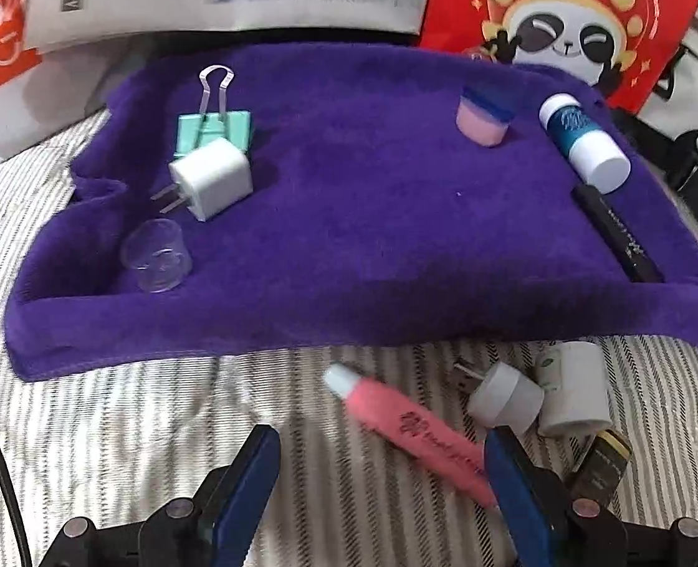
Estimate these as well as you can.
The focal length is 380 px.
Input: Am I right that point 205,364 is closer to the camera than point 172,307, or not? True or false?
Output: false
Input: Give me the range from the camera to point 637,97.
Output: 25.8 cm
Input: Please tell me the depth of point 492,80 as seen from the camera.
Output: 24.3 cm
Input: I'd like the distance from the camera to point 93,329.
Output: 11.1 cm
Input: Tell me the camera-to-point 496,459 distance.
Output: 9.4 cm
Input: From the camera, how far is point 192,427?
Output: 12.5 cm
